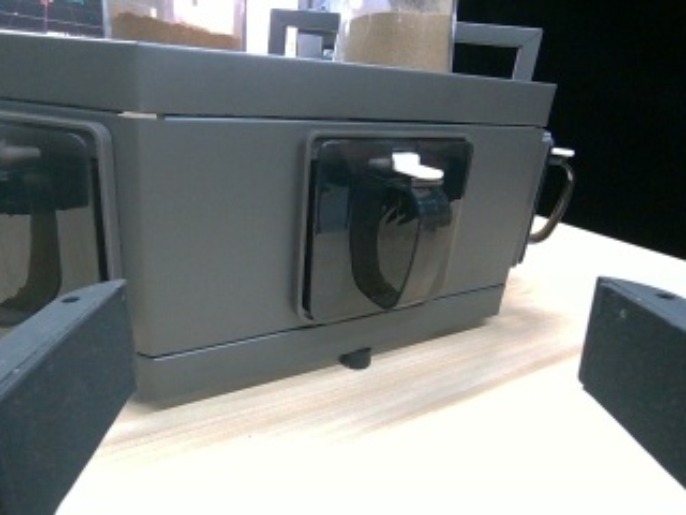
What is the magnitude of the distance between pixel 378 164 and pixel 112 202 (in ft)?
0.342

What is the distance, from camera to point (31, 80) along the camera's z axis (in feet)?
0.484

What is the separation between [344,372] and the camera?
23.9 centimetres

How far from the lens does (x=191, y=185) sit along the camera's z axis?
160 millimetres

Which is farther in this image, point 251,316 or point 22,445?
point 251,316

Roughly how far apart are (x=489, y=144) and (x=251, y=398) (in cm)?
16.8

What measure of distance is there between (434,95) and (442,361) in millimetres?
141

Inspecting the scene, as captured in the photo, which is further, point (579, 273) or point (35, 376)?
point (579, 273)

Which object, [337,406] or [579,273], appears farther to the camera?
[579,273]

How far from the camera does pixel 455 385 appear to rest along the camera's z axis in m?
0.241

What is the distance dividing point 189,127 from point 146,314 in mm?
70

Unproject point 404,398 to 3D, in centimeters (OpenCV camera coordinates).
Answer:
(2.9, 6.8, 22.5)

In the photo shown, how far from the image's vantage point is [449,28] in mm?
240

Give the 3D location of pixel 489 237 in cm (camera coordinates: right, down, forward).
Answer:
(8.2, -1.1, 26.7)

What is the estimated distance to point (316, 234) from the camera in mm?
193

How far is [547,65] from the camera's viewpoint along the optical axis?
3.657 ft

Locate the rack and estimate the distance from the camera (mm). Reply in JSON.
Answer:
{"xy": [219, 215], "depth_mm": 170}

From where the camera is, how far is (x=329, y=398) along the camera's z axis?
0.218 metres
